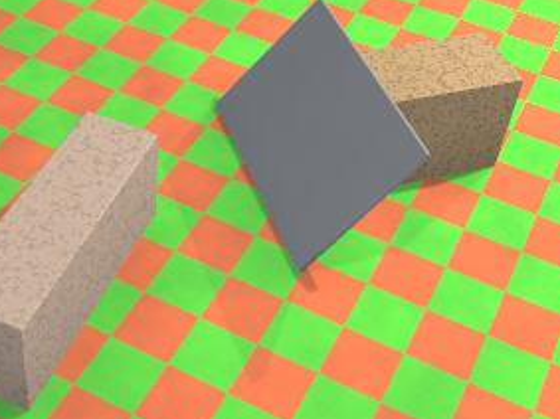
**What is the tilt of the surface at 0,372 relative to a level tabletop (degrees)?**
90°

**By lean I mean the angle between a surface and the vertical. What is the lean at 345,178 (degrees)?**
41°

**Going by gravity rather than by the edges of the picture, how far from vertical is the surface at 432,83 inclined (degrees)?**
89°

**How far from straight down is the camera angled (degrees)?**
44°

